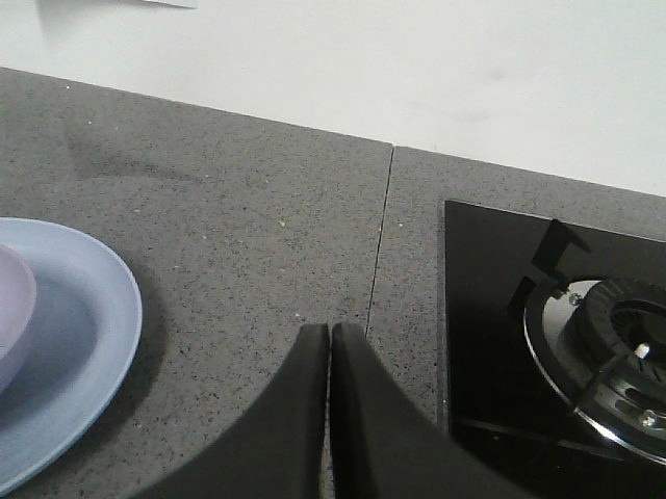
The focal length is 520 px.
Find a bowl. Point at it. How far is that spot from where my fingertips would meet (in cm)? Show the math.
Where the fingertips would meet: pixel (332, 361), depth ≈ 12.0 cm
Bowl: pixel (17, 280), depth ≈ 31.2 cm
Ahead = object depth − fingertip depth = 31.2 − 12.0 = 19.2 cm
Right of the fingertips ≈ -18.7 cm
Down from the fingertips ≈ -0.1 cm
Distance = √(ahead² + right² + down²) = √(19.2² + (-18.7)² + (-0.1)²) = 26.8 cm
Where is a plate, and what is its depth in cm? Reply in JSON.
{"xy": [86, 319], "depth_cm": 34.5}
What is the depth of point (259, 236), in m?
0.446
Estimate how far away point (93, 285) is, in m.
0.360
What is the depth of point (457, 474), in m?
0.063
